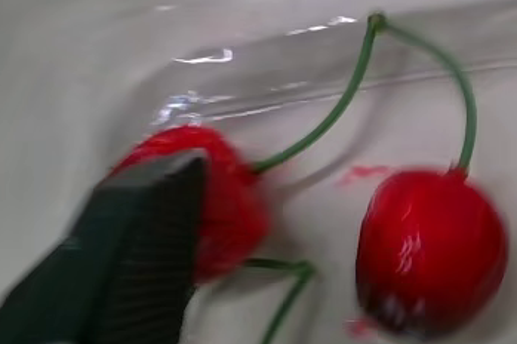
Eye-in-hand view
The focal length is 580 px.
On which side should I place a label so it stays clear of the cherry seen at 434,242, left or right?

left

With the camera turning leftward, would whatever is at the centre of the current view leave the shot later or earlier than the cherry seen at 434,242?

later

